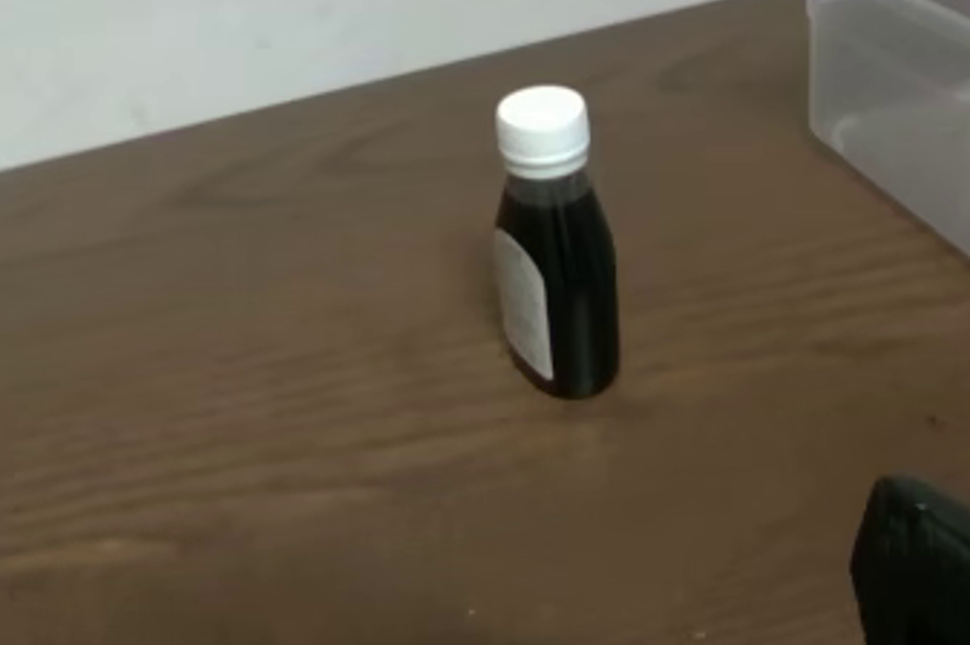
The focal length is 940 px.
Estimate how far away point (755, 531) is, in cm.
28.5
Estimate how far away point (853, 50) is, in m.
0.417
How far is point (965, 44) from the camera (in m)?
0.332
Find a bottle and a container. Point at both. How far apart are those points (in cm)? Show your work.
Bottle: pixel (551, 243), depth ≈ 31.3 cm
Container: pixel (962, 87), depth ≈ 35.0 cm
Gap in the image plane ≈ 17.2 cm
Depth gap = 35.0 − 31.3 = 3.7 cm
Straight-line distance = √(gap in the image plane² + depth gap²) = √(17.2² + 3.7²) = 17.6 cm
